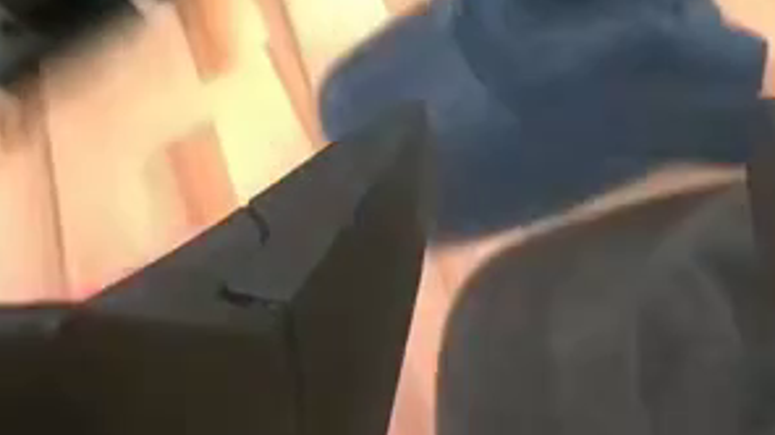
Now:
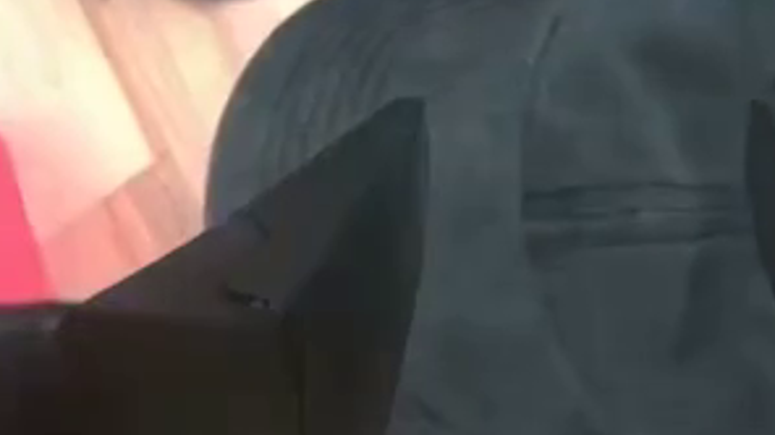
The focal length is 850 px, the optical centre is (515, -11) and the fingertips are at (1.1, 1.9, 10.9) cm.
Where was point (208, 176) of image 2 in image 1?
[435, 381]
